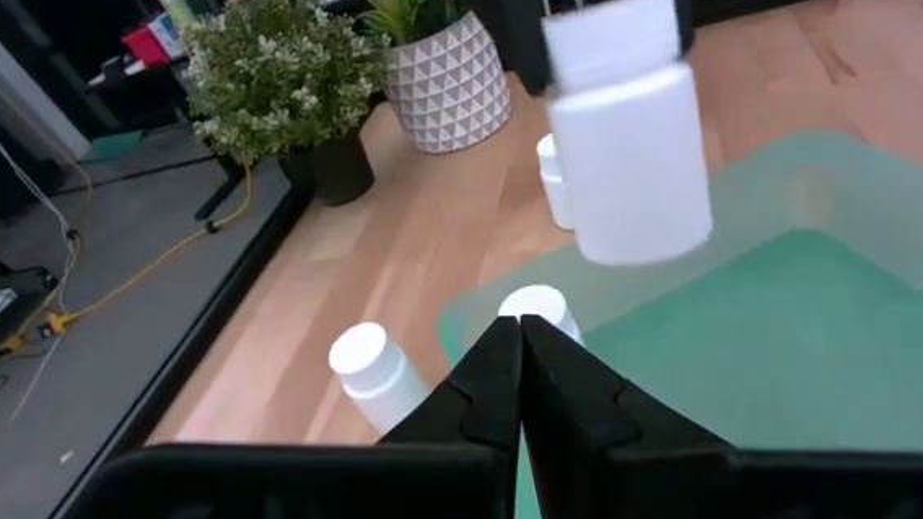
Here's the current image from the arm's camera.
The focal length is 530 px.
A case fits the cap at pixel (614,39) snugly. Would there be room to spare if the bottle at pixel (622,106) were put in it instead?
no
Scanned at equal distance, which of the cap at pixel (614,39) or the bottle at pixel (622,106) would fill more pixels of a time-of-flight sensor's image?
the bottle
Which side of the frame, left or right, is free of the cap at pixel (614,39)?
left
